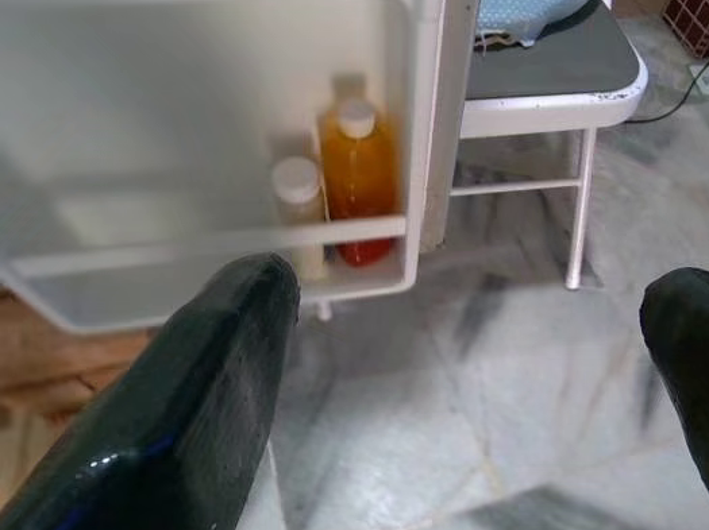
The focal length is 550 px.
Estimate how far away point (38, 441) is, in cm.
74.7
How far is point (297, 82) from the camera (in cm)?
42.5
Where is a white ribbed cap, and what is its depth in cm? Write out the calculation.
Location: (355, 113)
Opposite edges: (356, 99), (356, 138)
Span in the image = 138 - 99 = 39 px
Actual span ~ 3.0 cm
Depth = focal length * actual span / span in the image = 550 * 3.0 / 39 = 42.3 cm
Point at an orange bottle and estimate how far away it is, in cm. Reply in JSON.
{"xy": [358, 159], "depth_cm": 44.7}
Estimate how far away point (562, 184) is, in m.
0.841
